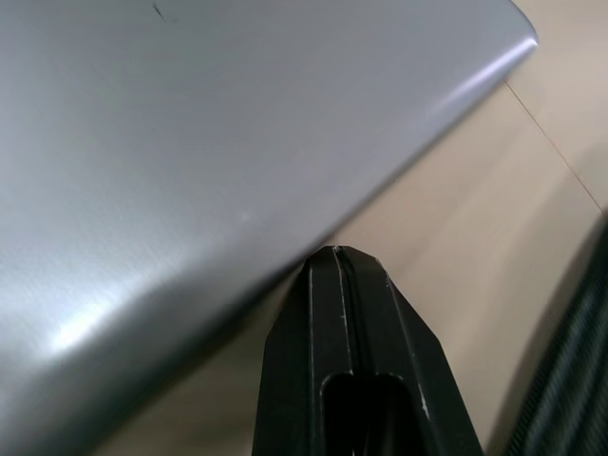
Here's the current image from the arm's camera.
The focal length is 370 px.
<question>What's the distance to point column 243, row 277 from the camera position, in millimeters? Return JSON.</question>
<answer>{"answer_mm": 73}</answer>
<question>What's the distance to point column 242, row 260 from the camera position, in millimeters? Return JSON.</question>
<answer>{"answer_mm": 74}</answer>
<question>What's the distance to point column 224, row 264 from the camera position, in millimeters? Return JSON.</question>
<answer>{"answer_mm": 73}</answer>
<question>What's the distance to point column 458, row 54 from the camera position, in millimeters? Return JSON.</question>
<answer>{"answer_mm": 108}</answer>
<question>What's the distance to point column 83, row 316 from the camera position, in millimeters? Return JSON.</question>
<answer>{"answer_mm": 64}</answer>
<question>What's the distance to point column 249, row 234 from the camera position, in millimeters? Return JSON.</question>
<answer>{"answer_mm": 76}</answer>
